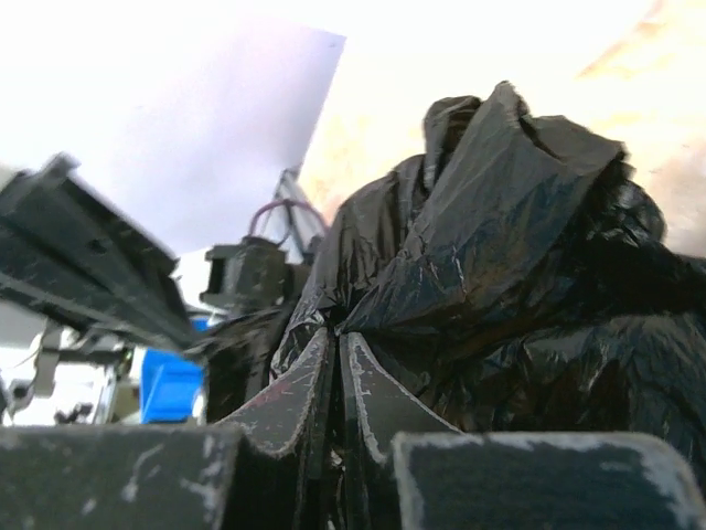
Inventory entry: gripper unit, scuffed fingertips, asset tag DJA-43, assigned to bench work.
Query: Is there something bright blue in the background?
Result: Yes, on the left side.
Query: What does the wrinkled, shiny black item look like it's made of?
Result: Thin plastic film.
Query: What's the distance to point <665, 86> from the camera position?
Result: 27.7 cm
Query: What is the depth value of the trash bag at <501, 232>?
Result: 15.5 cm
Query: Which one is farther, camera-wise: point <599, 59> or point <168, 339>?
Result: point <599, 59>
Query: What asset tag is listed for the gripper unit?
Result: The gripper unit's asset tag is DJA-43.
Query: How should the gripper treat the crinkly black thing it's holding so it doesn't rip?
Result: Grip gently and lift slowly.
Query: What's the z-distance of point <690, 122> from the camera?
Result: 26.3 cm
